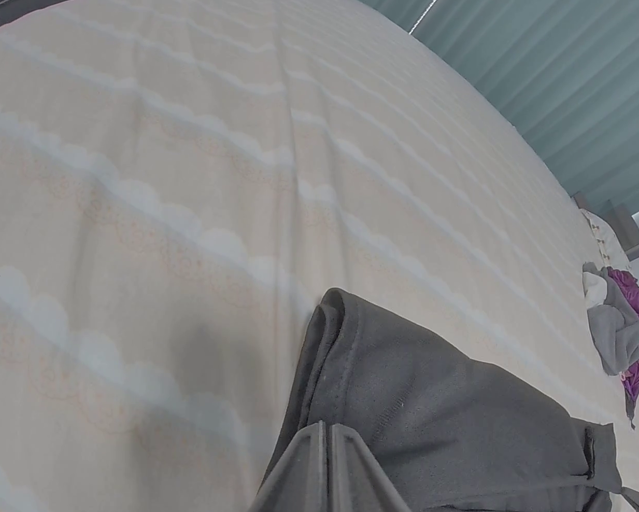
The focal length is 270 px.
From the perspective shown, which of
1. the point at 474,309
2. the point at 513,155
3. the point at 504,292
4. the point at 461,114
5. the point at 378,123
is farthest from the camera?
the point at 513,155

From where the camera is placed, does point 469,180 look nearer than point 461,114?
Yes

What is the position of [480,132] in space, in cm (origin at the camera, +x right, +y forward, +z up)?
(34.7, 51.5, 28.0)

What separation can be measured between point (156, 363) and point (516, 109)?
1700 mm

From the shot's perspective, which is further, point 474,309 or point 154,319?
point 474,309

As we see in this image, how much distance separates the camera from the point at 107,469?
7.0 cm

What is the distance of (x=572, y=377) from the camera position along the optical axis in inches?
10.58

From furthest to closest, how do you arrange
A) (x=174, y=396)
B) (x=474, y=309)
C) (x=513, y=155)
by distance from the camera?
(x=513, y=155) > (x=474, y=309) > (x=174, y=396)

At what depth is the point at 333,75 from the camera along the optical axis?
0.308 metres

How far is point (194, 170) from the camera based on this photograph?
156mm

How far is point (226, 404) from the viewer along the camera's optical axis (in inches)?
4.14

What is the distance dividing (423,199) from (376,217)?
0.079 meters

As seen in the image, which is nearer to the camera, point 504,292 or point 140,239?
point 140,239

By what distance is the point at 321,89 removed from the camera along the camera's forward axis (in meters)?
0.272

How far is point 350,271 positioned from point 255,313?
0.068 m

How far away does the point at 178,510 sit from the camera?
0.240ft

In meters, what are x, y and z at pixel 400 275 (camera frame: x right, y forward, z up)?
(0.059, 0.191, -0.014)

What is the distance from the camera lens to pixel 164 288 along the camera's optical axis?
0.387 feet

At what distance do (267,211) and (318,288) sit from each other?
0.185ft

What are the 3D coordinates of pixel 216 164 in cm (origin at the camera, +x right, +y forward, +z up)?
(-6.5, 16.5, 5.9)

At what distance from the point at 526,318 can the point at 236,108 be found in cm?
36.2

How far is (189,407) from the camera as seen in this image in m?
0.098

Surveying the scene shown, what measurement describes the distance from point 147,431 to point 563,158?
193.2 cm
